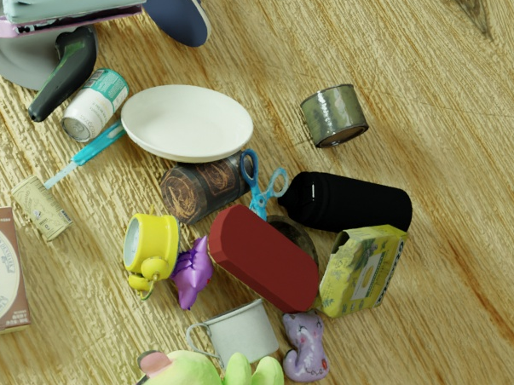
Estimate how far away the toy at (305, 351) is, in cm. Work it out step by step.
Edges: (300, 312), (307, 382)
Real size across the view ≈ 9.8 cm
Apparent size = √((307 − 300)² + (382 − 312)²) = 70 px
Focal length ≈ 780 px
Distance = focal length × real size ÷ apparent size = 780 × 9.8 ÷ 70 = 109.2 cm
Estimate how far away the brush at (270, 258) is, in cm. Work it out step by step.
Edges: (213, 221), (315, 298)
Real size across the view ≈ 16.6 cm
Apparent size = √((315 − 213)² + (298 − 221)²) = 128 px
Distance = focal length × real size ÷ apparent size = 780 × 16.6 ÷ 128 = 101.2 cm
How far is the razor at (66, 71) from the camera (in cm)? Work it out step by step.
Edges: (82, 26), (44, 120)
Real size across the view ≈ 13.3 cm
Apparent size = √((82 − 44)² + (120 − 26)²) = 101 px
Distance = focal length × real size ÷ apparent size = 780 × 13.3 ÷ 101 = 102.7 cm
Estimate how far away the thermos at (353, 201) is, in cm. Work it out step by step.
Edges: (278, 198), (410, 224)
Real size across the view ≈ 20.3 cm
Apparent size = √((410 − 278)² + (224 − 198)²) = 135 px
Distance = focal length × real size ÷ apparent size = 780 × 20.3 ÷ 135 = 117.3 cm
